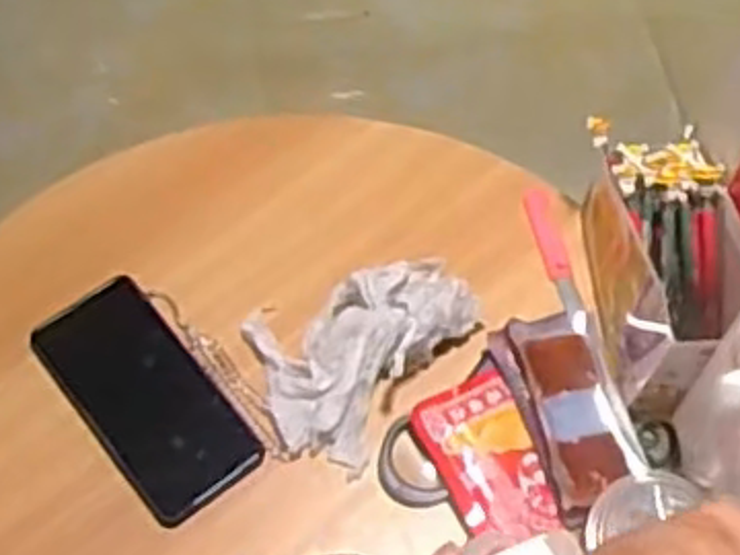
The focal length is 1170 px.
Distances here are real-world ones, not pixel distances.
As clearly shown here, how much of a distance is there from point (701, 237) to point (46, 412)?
1.421 ft

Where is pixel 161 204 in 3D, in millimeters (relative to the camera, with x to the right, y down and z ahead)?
(-150, -53, 856)

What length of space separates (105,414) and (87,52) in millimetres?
1088

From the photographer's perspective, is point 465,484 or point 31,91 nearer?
point 465,484

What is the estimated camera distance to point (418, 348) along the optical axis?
0.74 meters

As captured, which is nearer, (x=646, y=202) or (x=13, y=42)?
(x=646, y=202)

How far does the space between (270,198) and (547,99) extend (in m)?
0.74

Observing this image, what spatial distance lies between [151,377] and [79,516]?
9.7 centimetres

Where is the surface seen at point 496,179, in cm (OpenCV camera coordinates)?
(9.1, -7.0, 83.9)

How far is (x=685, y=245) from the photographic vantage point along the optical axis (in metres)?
0.75

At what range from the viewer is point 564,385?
75.3 cm

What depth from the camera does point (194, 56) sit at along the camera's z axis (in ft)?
5.80

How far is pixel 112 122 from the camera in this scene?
173.2 cm

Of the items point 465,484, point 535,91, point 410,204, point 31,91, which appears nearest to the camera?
point 465,484

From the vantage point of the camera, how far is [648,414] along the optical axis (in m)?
0.74

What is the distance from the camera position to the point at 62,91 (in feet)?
5.62

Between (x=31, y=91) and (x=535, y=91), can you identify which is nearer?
(x=535, y=91)

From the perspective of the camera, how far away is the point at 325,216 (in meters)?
0.83

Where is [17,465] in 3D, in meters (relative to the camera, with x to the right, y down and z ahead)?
(-0.217, 0.116, 0.732)

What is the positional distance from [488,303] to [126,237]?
25.8 centimetres

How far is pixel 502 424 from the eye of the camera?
2.428 feet

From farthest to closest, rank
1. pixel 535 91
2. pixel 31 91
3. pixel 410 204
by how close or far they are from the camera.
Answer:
pixel 31 91, pixel 535 91, pixel 410 204

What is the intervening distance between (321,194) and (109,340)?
0.18 metres
